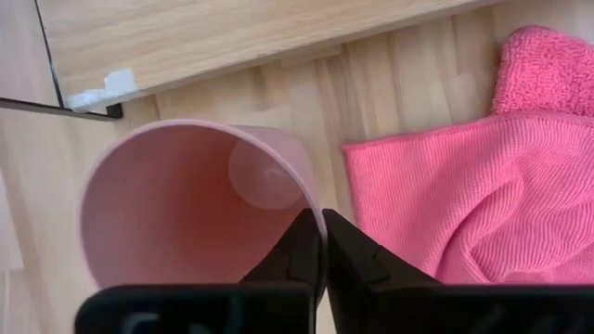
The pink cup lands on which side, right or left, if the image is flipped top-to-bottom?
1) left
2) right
1

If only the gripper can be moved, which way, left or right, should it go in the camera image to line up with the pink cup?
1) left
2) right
1

